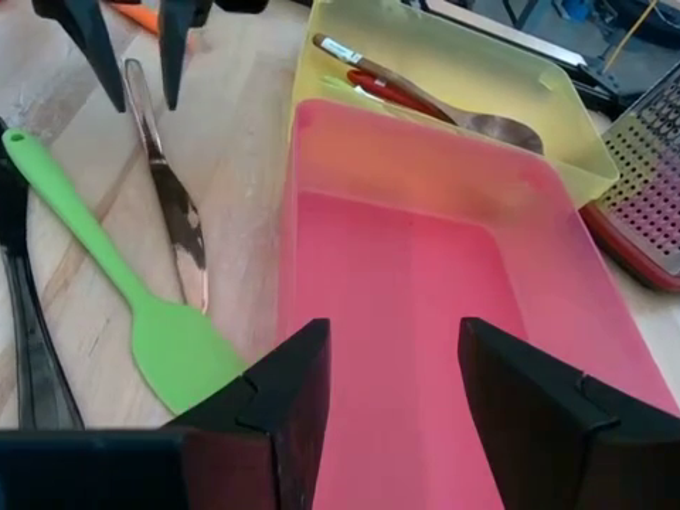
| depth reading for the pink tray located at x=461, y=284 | 316 mm |
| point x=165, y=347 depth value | 224 mm |
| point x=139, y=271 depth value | 248 mm |
